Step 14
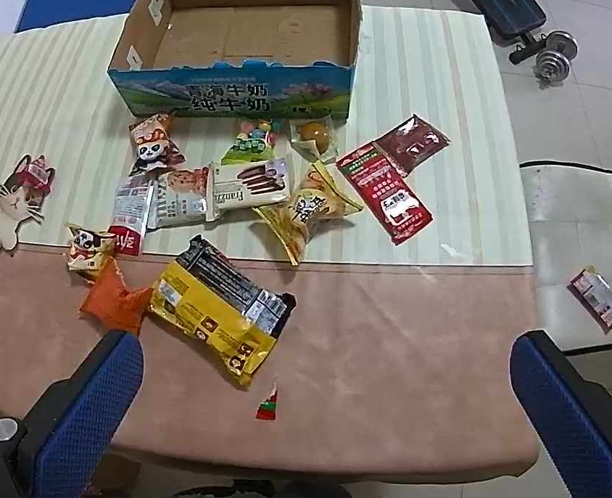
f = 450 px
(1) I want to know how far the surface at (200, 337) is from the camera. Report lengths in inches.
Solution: 20.0
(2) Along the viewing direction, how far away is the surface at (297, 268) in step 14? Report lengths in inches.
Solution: 21.4
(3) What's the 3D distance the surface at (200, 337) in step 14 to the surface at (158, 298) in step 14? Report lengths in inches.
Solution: 2.8
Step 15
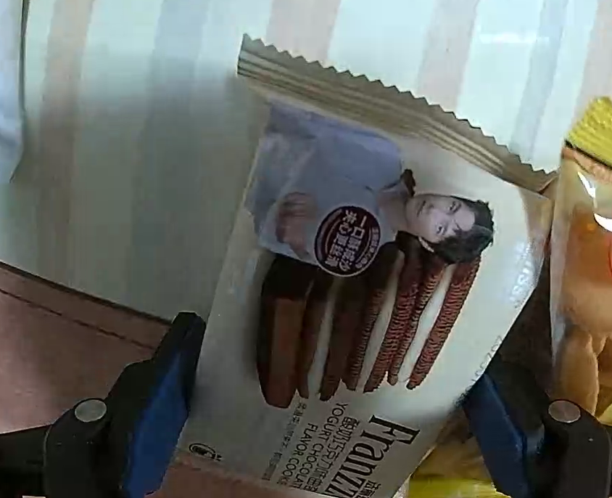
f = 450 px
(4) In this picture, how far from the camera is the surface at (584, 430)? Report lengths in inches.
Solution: 2.4
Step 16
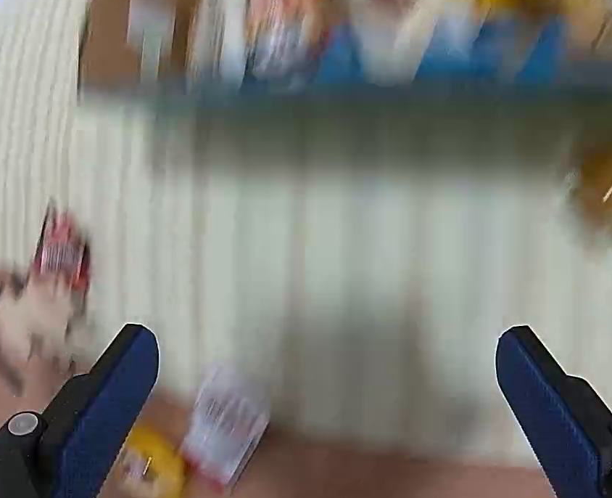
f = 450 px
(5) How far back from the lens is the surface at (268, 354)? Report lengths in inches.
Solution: 12.0
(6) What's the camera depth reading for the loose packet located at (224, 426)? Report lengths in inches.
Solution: 11.9
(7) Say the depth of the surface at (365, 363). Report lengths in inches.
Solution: 10.7
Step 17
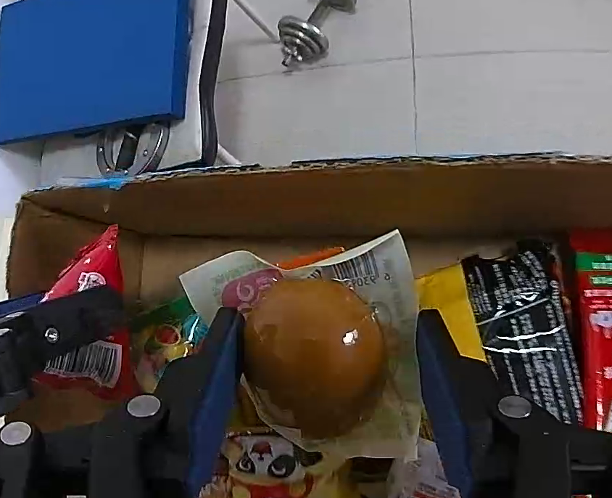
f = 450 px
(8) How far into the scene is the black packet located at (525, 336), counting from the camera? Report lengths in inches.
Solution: 6.7
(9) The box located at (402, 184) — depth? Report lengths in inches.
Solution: 5.7
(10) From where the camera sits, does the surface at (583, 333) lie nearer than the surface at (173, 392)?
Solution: No.
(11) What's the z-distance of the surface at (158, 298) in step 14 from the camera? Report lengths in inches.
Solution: 20.5
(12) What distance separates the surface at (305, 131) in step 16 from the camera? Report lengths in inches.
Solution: 11.1
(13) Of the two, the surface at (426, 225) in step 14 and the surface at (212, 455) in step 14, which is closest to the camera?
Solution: surface at (212, 455) in step 14
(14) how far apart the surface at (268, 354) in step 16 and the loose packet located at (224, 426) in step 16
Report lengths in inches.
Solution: 2.5
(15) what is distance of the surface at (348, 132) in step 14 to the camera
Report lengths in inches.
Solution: 23.4
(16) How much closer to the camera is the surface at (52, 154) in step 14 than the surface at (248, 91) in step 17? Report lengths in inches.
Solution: 20.8
